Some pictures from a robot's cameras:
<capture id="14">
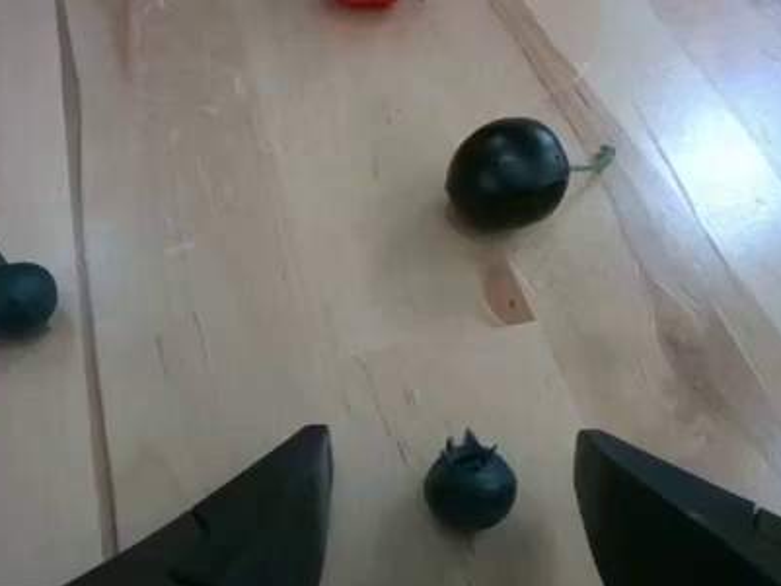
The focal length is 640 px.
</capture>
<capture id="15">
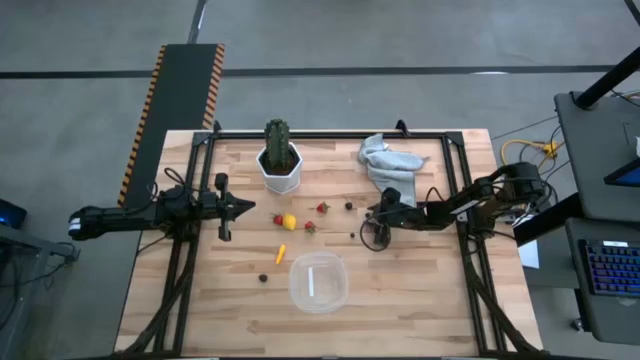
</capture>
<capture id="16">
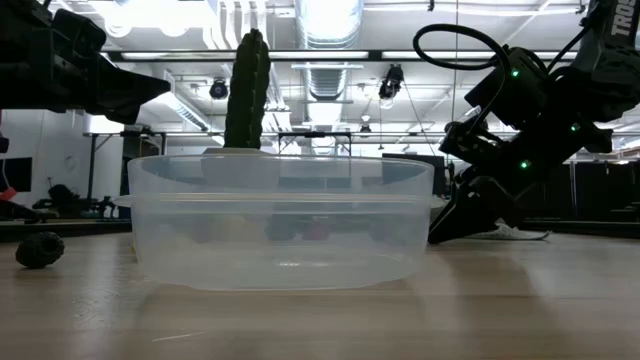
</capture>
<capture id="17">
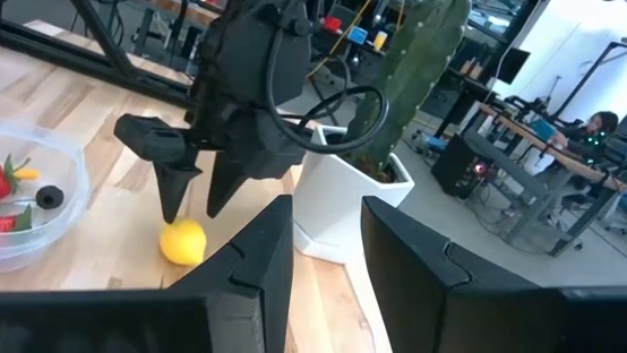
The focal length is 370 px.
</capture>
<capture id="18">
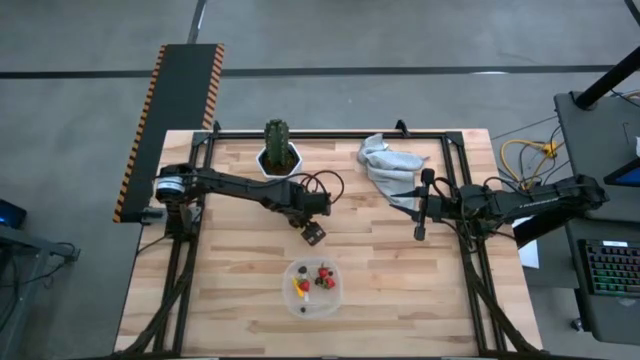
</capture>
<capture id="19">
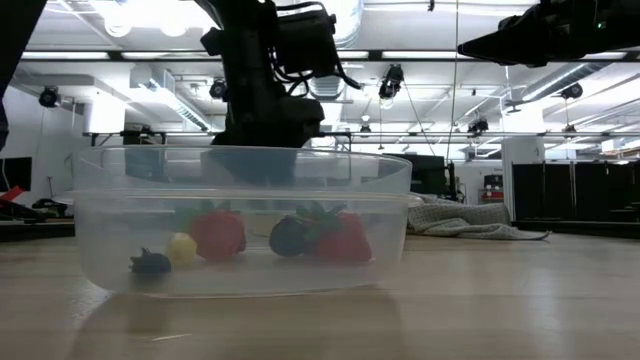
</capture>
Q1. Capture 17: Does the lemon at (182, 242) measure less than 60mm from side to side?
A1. yes

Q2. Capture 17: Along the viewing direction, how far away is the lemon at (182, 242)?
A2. Roughly 360mm.

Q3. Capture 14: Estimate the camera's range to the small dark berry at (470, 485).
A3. The depth is 105mm.

